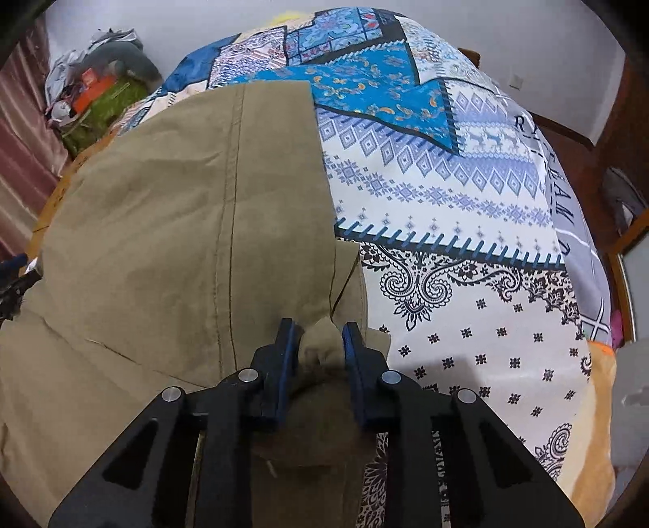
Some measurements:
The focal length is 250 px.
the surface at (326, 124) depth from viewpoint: 18.3 cm.
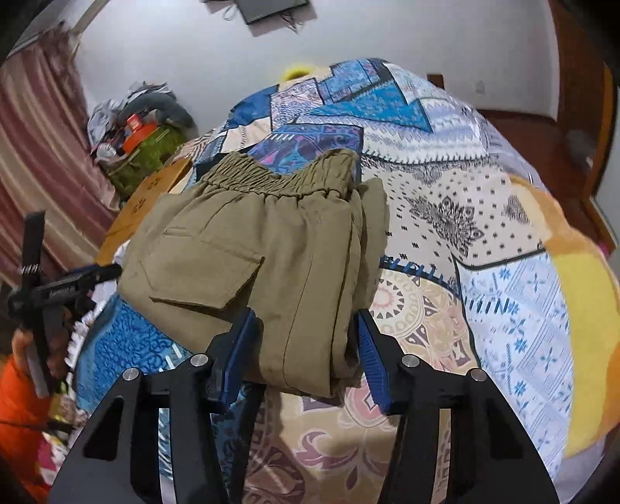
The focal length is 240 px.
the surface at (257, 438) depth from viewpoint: 8.9 cm.
